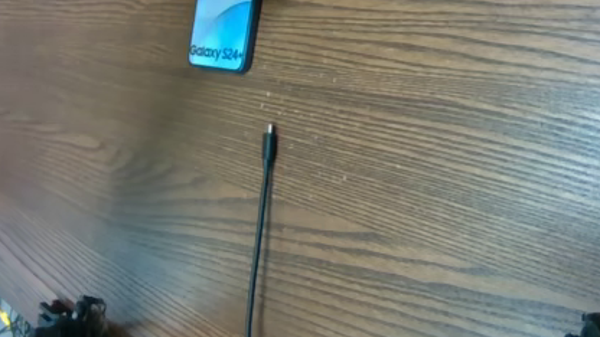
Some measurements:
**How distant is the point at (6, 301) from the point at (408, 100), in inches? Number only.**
27

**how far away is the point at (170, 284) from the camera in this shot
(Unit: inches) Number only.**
18

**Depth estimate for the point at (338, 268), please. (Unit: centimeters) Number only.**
33

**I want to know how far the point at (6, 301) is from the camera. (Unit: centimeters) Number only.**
72

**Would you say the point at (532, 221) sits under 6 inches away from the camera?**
No

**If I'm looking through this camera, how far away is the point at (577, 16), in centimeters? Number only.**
23

